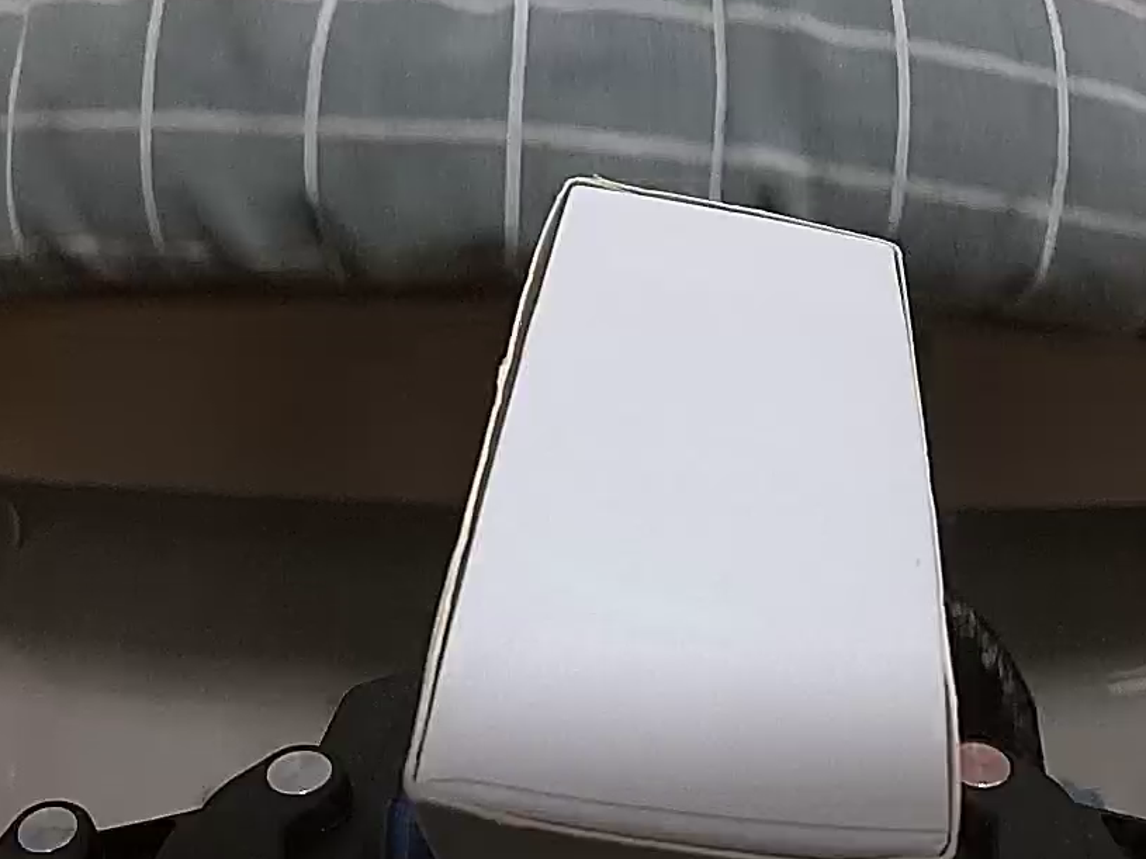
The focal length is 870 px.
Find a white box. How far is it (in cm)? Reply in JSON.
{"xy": [684, 721], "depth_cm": 5.9}
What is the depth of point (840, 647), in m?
0.06
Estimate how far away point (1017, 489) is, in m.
0.42
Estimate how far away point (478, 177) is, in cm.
19.5
